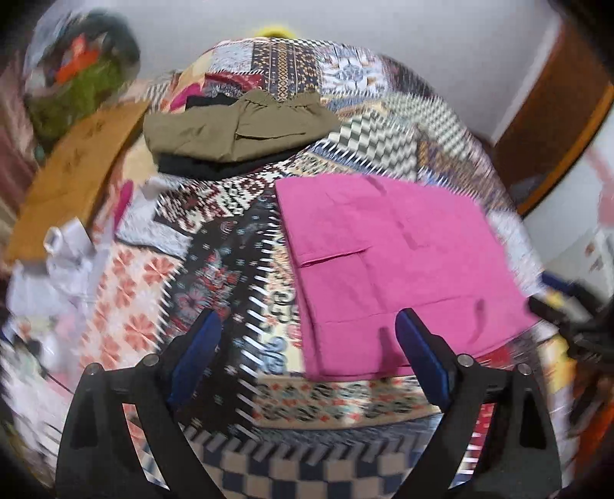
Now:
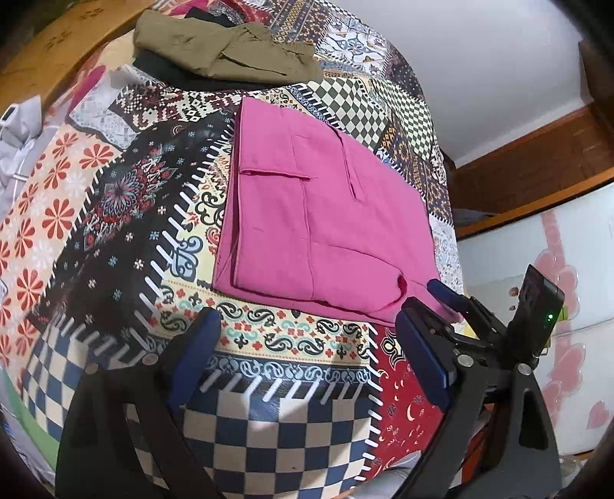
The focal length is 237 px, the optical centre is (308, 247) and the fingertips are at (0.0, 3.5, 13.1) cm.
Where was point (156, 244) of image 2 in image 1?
[241, 349]
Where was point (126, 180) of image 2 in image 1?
[195, 291]
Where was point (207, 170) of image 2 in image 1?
[268, 268]
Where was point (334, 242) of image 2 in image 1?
[406, 304]
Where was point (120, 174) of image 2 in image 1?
[187, 284]
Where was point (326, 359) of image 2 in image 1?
[417, 413]
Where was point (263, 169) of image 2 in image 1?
[321, 257]
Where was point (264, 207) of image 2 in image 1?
[332, 295]
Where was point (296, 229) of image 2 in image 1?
[368, 307]
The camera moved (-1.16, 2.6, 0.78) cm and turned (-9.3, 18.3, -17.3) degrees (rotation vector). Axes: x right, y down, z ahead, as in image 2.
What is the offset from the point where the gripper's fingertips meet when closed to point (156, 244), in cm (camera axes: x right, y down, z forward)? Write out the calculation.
Match in image 1: (241, 349)
Lens distortion: too large to triangulate
Estimated depth ≈ 11.9 cm
Right of the camera ≈ -9.0 cm
Down from the camera ≈ -0.2 cm
Offset = (right, down, depth) - fingertips = (-9.0, -0.2, 11.9) - (0.0, 3.5, 13.1) = (-9.0, -3.7, -1.2) cm
Between the fingers? no
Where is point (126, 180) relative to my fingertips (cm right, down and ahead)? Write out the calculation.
Match in image 1: (195, 291)
Lens distortion: too large to triangulate
Estimated depth ≈ 15.2 cm
Right of the camera ≈ -15.6 cm
Down from the camera ≈ -5.7 cm
Offset = (right, down, depth) - fingertips = (-15.6, -5.7, 15.2) - (0.0, 3.5, 13.1) = (-15.6, -9.2, 2.1) cm
Between the fingers? no
